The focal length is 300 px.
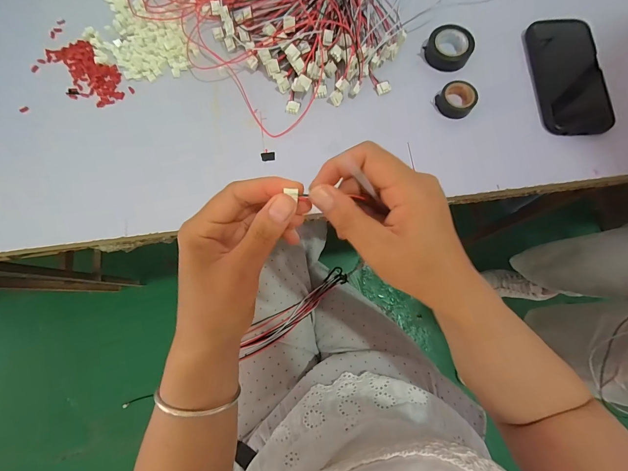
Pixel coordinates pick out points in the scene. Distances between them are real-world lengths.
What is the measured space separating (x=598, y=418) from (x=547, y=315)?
28.34 inches

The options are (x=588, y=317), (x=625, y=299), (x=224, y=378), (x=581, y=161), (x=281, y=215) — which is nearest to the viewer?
(x=281, y=215)

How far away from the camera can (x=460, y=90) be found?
398 mm

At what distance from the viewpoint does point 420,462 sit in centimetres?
23.7

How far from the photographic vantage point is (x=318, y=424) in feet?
1.278

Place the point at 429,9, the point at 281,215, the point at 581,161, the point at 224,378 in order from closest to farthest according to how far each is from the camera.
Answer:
the point at 281,215
the point at 224,378
the point at 581,161
the point at 429,9

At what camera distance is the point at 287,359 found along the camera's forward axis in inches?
18.76

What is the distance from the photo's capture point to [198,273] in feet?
0.669

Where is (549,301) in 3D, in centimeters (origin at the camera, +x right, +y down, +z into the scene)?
(81.2, 22.8, 103.7)

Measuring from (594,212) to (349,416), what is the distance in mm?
1495

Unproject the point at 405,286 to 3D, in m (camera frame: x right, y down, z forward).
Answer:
(0.064, 0.036, 0.208)

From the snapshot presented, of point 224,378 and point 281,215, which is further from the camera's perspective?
point 224,378

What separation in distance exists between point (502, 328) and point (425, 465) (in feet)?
0.415

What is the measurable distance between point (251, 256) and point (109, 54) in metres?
0.431

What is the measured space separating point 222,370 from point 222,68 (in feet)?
1.261

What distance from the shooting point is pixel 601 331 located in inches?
24.84

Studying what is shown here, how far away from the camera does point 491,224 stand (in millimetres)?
1108

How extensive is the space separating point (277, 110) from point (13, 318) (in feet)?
4.640

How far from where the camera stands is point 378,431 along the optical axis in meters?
0.366

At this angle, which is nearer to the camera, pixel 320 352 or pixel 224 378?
pixel 224 378

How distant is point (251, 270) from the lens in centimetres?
20.0

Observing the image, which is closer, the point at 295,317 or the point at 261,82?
the point at 261,82

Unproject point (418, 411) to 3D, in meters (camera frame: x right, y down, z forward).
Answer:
(0.137, 0.232, 0.394)
